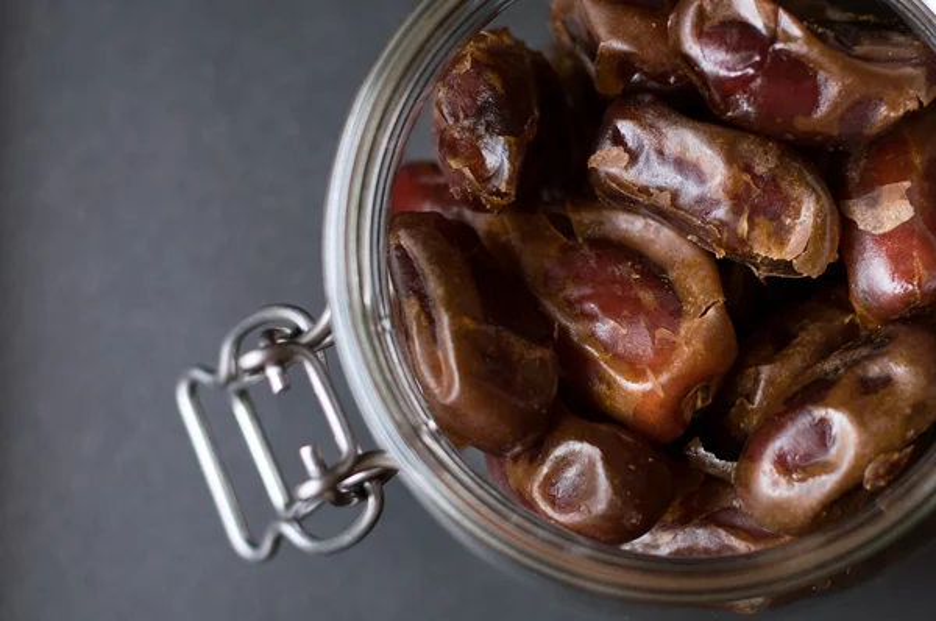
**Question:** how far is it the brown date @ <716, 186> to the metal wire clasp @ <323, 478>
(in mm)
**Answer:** approximately 84 mm

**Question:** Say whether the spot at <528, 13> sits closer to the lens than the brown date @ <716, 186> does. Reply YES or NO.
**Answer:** NO

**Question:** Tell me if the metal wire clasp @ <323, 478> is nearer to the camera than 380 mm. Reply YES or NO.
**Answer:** YES

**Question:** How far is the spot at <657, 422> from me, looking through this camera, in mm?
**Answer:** approximately 247 mm

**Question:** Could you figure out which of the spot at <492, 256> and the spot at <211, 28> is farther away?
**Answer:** the spot at <211, 28>

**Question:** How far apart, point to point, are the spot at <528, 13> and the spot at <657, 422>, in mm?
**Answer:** approximately 89 mm

